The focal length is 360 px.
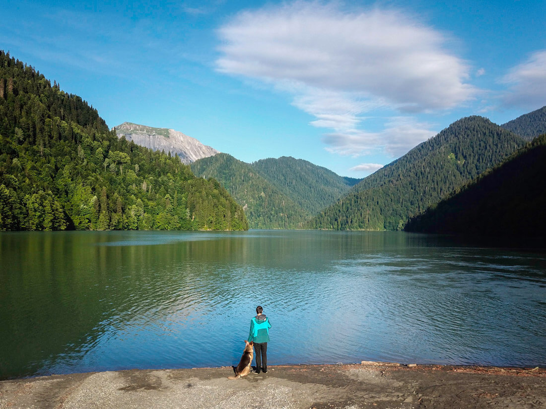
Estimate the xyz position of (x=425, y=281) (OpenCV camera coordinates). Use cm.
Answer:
(2380, 1204, 5612)

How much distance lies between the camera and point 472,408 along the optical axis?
1491cm

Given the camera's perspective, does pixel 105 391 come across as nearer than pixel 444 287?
Yes

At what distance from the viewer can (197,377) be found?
19.0 metres

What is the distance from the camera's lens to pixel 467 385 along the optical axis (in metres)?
17.5

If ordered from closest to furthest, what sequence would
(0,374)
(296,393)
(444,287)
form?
(296,393)
(0,374)
(444,287)

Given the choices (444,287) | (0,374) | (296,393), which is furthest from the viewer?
(444,287)

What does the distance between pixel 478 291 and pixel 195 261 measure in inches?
2070

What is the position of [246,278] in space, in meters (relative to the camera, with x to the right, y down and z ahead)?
(-4.25, 11.84, 57.44)

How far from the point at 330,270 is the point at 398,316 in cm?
3247

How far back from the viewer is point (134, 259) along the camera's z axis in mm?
75188

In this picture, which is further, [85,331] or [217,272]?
[217,272]

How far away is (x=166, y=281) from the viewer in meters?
51.8

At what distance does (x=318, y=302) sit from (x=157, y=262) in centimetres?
4243

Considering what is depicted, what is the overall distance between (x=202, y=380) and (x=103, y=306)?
2309 cm

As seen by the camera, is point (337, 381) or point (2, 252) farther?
point (2, 252)

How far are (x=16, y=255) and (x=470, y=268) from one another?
295ft

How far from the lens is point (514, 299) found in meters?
42.2

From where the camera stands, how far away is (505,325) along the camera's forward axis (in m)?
31.8

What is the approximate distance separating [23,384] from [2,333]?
1285 centimetres

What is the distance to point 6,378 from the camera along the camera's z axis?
64.8 feet

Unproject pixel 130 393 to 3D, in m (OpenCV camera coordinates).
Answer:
(-6.50, 8.65, 16.41)

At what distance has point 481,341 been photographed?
2767 centimetres
